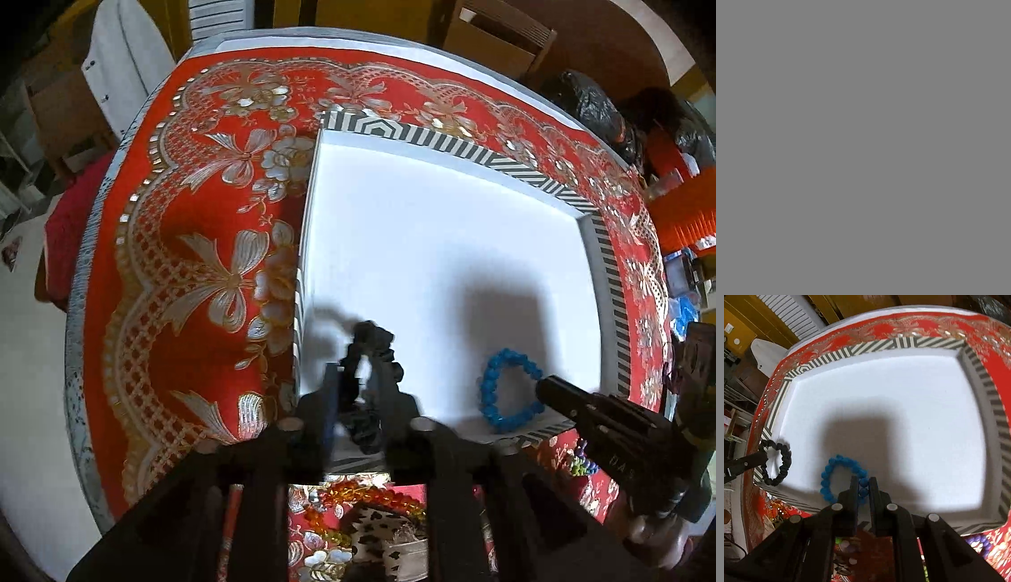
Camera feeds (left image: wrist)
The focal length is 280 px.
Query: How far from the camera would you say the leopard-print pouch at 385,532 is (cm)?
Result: ~13.4cm
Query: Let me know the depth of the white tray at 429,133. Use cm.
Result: ~18.4cm
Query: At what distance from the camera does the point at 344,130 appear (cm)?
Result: ~18.3cm
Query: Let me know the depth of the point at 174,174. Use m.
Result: ~0.168m
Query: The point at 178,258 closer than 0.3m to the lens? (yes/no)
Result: Yes
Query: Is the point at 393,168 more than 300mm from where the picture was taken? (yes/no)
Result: No
